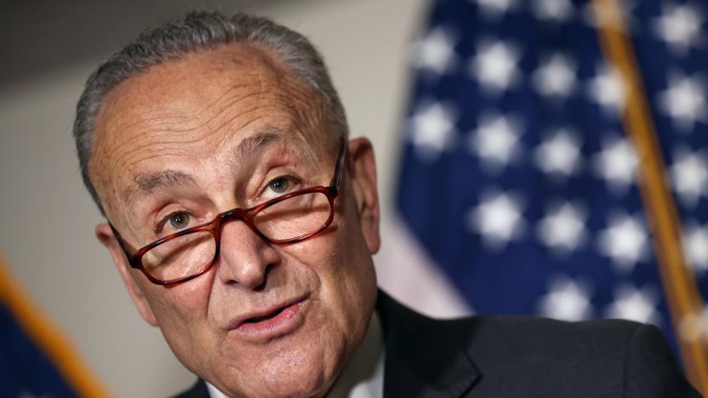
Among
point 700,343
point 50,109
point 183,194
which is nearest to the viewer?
point 183,194

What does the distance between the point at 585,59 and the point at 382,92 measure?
2.86 ft

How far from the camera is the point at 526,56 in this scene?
3.86 meters

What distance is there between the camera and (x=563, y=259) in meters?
3.70

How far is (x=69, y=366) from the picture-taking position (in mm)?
4039

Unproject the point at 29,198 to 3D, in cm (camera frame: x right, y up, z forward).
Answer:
(-151, 0, 428)

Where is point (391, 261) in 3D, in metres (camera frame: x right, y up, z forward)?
(0.15, -0.26, 3.80)

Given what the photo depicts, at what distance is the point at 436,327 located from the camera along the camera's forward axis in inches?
81.4

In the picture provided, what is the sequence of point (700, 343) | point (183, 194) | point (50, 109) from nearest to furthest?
1. point (183, 194)
2. point (700, 343)
3. point (50, 109)

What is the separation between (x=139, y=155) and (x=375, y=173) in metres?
0.54

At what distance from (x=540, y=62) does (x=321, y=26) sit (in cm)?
101

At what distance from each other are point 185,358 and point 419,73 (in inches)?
93.9

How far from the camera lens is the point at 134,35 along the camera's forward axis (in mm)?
4137

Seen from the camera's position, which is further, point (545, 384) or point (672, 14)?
point (672, 14)

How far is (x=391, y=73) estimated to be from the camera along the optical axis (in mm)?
4059

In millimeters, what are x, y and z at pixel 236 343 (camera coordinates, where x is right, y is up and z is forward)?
(-212, -260, 1658)

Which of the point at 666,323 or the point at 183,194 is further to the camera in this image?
the point at 666,323

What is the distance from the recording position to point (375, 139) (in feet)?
13.1

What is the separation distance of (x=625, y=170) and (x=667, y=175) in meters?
0.17

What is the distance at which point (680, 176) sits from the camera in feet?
12.1

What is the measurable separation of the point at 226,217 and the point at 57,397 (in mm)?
2685

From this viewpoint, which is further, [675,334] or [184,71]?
[675,334]

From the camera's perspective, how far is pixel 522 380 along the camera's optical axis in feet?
6.16
